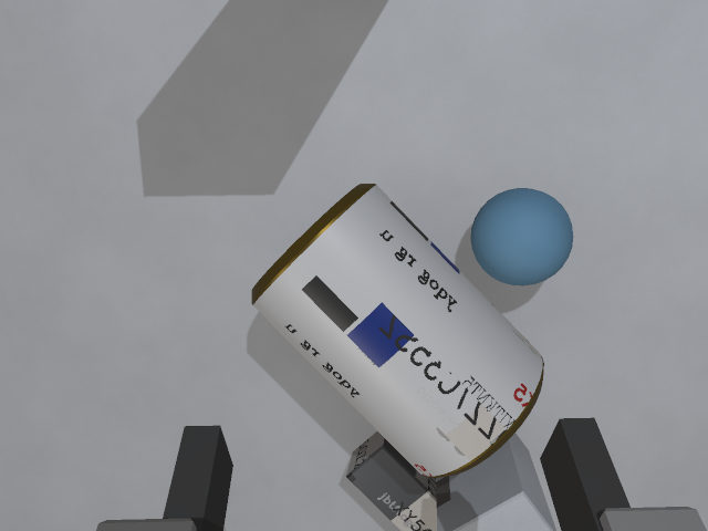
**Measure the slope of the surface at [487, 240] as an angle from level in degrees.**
49°

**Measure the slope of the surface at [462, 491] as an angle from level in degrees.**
90°

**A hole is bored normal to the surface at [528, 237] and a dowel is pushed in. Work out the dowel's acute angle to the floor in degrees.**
82°

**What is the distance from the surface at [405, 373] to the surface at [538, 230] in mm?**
78 mm

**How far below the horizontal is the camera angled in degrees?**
77°

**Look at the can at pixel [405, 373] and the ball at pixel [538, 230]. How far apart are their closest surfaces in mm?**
9 mm

